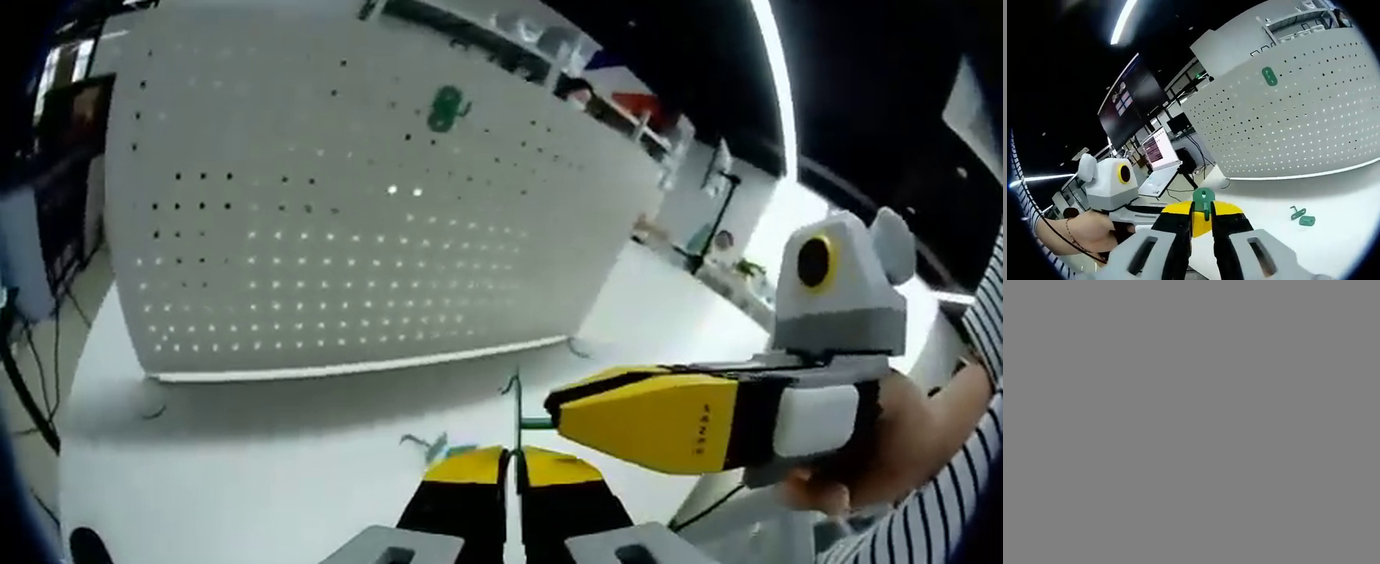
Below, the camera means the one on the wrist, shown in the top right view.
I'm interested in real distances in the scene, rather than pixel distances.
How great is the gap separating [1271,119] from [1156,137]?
0.66 m

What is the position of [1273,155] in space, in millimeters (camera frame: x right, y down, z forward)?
(216, 35, 320)

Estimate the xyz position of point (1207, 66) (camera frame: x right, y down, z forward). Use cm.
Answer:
(14.6, -178.5, 248.7)

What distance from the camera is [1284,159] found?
303 millimetres

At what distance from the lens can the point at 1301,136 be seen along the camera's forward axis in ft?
0.77

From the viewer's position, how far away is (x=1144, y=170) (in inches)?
160.37

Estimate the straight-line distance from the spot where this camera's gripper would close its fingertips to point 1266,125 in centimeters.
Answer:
24.9

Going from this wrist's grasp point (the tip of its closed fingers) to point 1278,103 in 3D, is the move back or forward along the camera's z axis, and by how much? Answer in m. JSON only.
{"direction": "forward", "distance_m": 0.110}

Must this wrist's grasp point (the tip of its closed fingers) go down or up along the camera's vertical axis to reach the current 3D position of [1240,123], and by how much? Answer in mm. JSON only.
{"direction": "up", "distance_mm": 110}

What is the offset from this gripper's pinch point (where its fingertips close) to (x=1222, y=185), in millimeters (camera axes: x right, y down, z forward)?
(83, 131, 387)

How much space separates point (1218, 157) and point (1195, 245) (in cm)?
34.2

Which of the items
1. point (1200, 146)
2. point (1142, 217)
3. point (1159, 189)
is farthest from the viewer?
point (1200, 146)

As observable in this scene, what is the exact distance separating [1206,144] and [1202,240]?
0.35 m

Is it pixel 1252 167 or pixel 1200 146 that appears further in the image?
pixel 1200 146

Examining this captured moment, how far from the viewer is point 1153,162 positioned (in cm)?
86.1

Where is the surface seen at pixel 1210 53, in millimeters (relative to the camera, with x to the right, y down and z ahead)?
(223, -2041, 2279)

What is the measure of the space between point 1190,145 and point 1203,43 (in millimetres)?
2447

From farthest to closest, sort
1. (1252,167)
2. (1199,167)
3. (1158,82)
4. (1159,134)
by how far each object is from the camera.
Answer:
(1199,167) → (1159,134) → (1158,82) → (1252,167)

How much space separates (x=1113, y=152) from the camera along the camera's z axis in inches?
184.26

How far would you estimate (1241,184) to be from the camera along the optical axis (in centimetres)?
45.2

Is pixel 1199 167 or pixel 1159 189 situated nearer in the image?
pixel 1159 189

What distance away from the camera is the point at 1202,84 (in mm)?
3706

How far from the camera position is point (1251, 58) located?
0.21 meters

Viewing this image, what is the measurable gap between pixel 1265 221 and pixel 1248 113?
11.86 inches

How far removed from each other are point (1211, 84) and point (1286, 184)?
38.5 centimetres

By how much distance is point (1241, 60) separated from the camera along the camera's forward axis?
2075 mm

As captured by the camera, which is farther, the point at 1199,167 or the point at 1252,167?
the point at 1199,167
